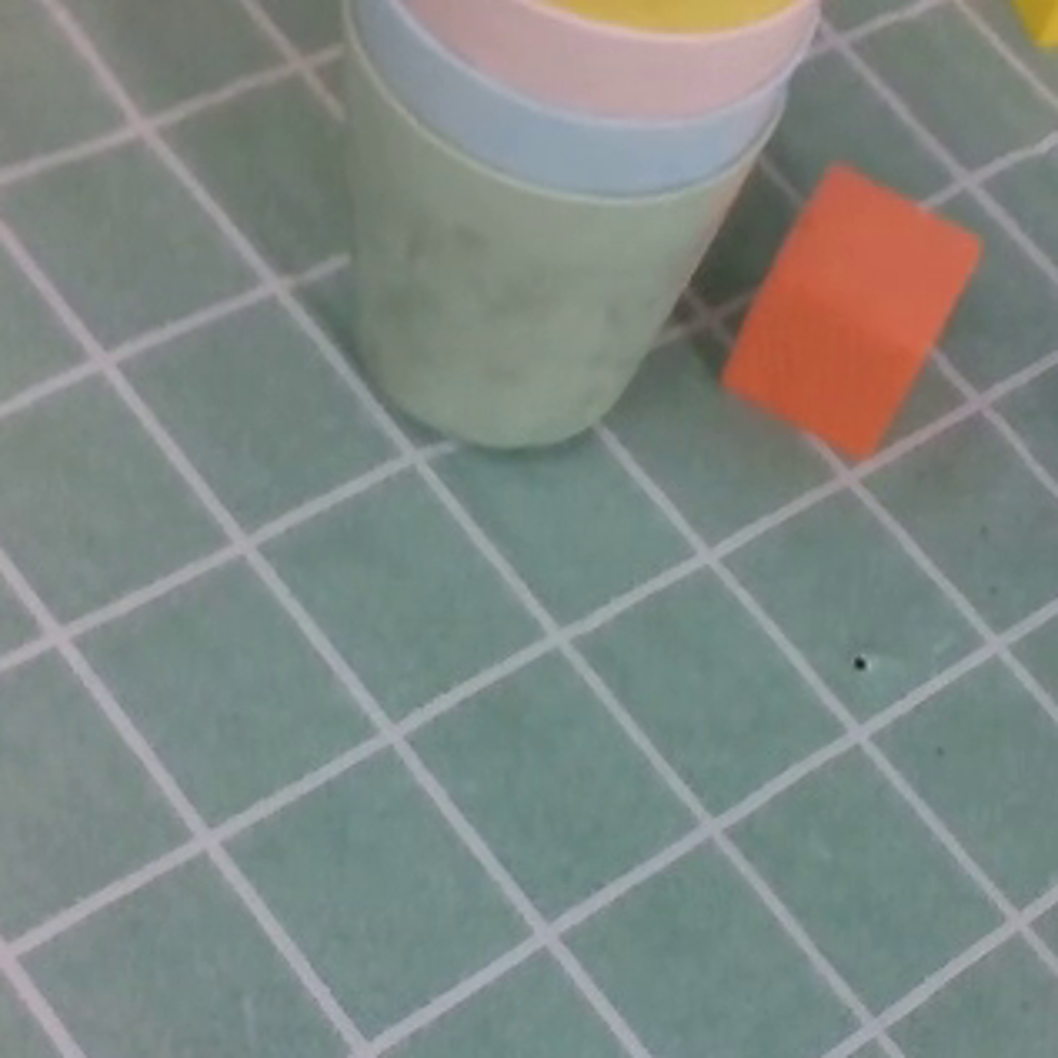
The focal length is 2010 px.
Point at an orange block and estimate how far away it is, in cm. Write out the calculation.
Position in the image: (856, 308)
Edge pixels: (790, 423), (908, 202)
Span in pixels = √((908 - 790)² + (423 - 202)²) = 251 px
True span ≈ 5.0 cm
Depth = focal length · true span / span in pixels = 2010 · 5.0 / 251 = 40.0 cm
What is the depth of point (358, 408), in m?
0.406
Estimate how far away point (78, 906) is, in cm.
35.2
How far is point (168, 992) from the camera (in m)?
0.349
